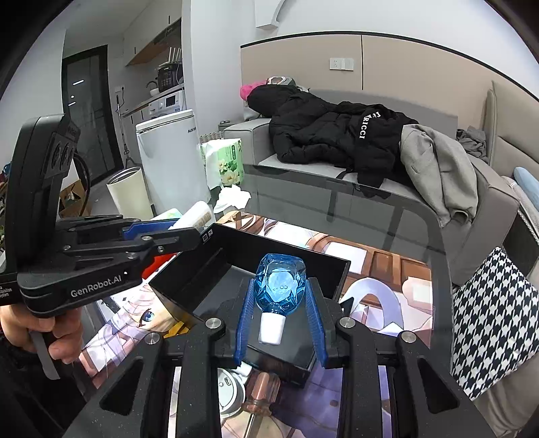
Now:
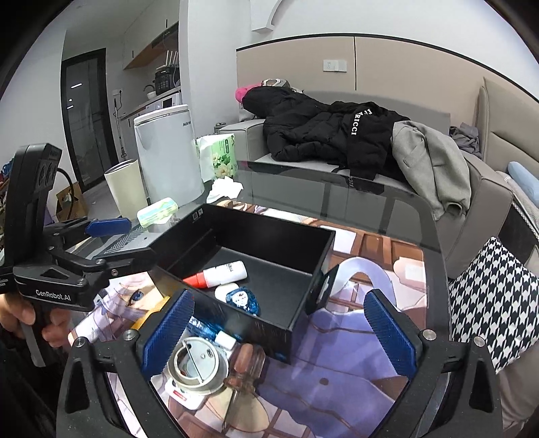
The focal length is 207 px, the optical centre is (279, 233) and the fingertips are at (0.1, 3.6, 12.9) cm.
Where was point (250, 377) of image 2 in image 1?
[266, 403]
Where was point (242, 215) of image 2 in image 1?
[254, 239]
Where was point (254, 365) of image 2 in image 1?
[270, 391]
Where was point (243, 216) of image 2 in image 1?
[255, 239]
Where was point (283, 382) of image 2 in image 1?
[296, 404]
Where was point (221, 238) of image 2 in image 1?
[232, 256]
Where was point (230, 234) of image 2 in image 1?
[240, 253]
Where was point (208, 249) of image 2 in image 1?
[217, 270]
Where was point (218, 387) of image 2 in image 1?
[236, 411]
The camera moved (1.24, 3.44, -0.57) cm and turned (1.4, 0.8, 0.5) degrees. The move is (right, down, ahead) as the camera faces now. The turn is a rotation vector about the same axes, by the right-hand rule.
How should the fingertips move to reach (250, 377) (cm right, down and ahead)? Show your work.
Match in image 1: (266, 403)
Lens distortion: too large to triangulate
Estimated depth ~ 13.7 cm
Right of the camera ~ -2.3 cm
Down from the camera ~ 11.7 cm
From the fingertips = (right, down, depth) - fingertips = (-2.3, 11.7, 13.7) - (0.1, 3.6, 12.9) = (-2.4, 8.1, 0.8) cm
Between the fingers? no
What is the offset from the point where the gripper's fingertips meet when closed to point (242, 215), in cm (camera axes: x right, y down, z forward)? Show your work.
Match in image 1: (254, 239)
Lens distortion: small
Corrected for the turn = (254, 239) rotated by (-1.4, -0.8, -0.5) degrees = (251, 244)
Shift in y = 244 - 215 = 29 px
Pixels from centre = 244 - 233 = 11 px
Depth = (focal length * move down - pixels from centre * move ahead) / shift = (207 * 3.44 - 11 * (-0.57)) / 29 = (712.08 - (-6.27)) / 29 = 718.35 / 29 = 24.8 cm
Right of the camera = (x - centre x) * depth / focal length = (242 - 279) * 24.8 / 207 = -4.4 cm
Down from the camera = (y - centre y) * depth / focal length = (215 - 233) * 24.8 / 207 = -2.2 cm
From the fingertips = (right, down, depth) - fingertips = (-4.4, -2.2, 24.8) - (0.1, 3.6, 12.9) = (-4.5, -5.8, 11.9) cm
Between the fingers? no
